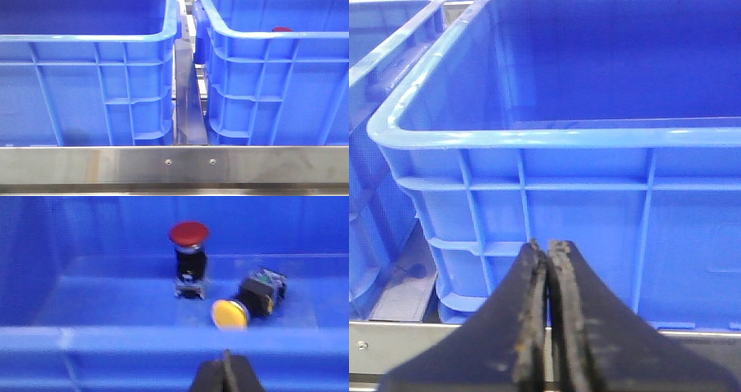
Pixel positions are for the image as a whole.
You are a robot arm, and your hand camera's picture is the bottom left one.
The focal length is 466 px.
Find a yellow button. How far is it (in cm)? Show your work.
Position in the image: (232, 315)
Endpoints: (211, 314), (247, 314)
Size in the image = 247 − 211 = 36 px
Actual size ≈ 3.4 cm
Depth = focal length × actual size / size in the image = 466 × 3.4 / 36 = 44.0 cm
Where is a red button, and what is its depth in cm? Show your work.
Position in the image: (188, 236)
Endpoints: (169, 234), (209, 234)
Size in the image = 209 − 169 = 40 px
Actual size ≈ 3.9 cm
Depth = focal length × actual size / size in the image = 466 × 3.9 / 40 = 45.4 cm
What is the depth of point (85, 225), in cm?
53.3
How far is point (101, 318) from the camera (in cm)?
46.5
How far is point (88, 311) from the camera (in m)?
0.475
